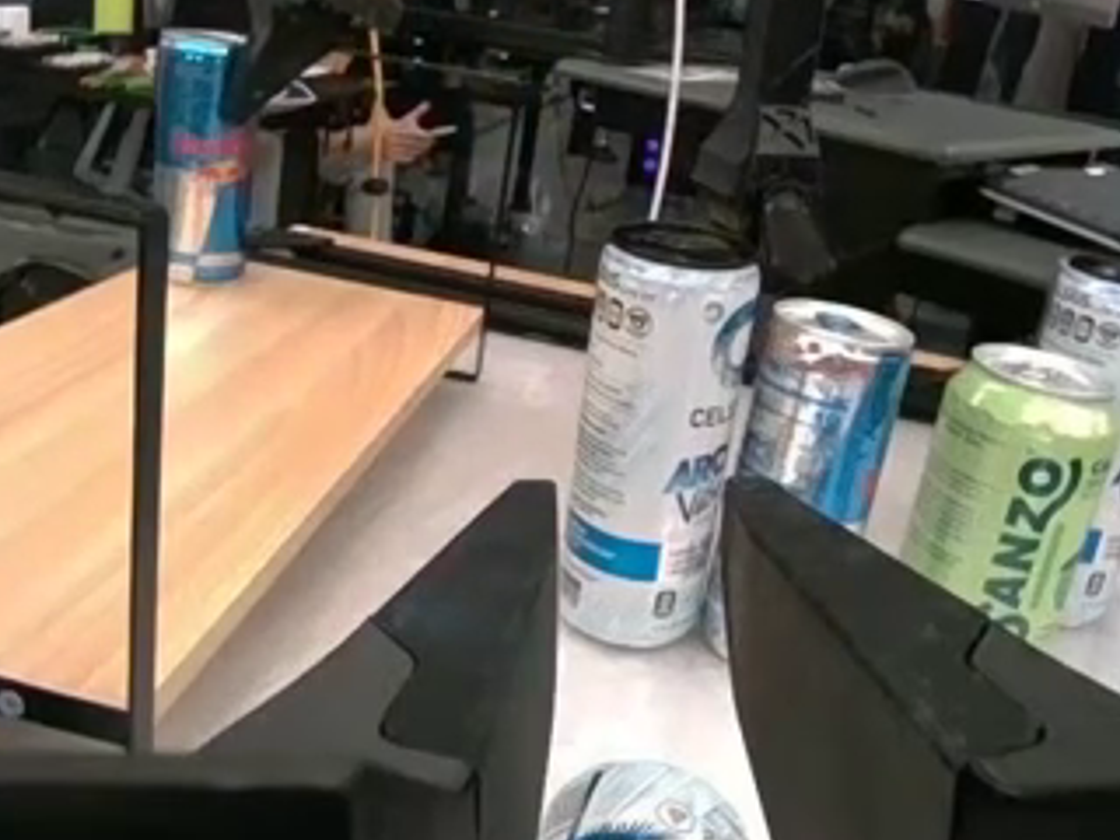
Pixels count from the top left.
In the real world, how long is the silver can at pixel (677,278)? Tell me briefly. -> The object referred to as the silver can at pixel (677,278) is roughly 15.6 cm long.
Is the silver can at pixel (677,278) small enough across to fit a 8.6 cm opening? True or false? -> true
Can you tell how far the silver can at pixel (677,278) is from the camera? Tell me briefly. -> The silver can at pixel (677,278) sits 37.9 cm from the camera.
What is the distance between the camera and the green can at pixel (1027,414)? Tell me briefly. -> Measured from the camera, the green can at pixel (1027,414) is 42.2 cm away.
